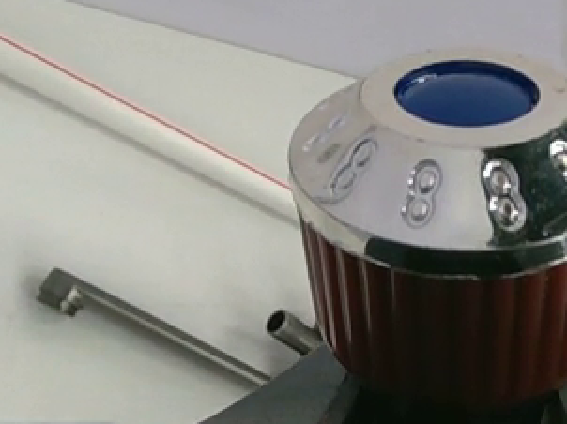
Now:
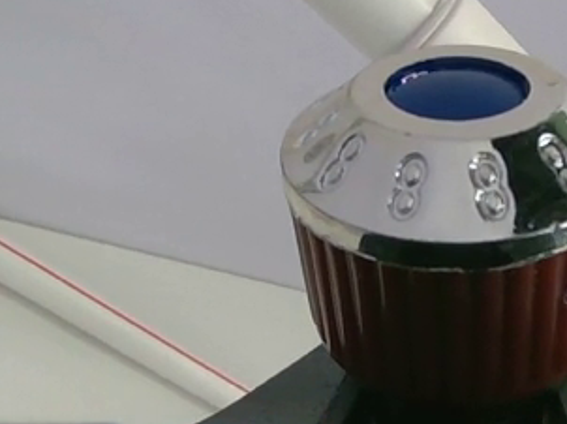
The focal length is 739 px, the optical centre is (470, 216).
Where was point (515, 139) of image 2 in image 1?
moved
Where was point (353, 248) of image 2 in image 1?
moved
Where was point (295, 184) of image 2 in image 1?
moved
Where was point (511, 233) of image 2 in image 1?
moved
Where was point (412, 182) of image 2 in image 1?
moved
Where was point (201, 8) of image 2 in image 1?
out of view
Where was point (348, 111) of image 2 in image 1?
moved
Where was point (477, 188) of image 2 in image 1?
moved
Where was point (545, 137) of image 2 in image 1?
moved
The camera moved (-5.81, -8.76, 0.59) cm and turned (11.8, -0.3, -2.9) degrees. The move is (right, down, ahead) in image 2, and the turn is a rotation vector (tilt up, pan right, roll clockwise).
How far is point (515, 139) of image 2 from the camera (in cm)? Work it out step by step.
In image 1: it moved, so can't triangulate
Estimated depth ≈ 8.0 cm
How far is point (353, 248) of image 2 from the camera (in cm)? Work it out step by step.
In image 1: it moved, so can't triangulate
Estimated depth ≈ 7.7 cm
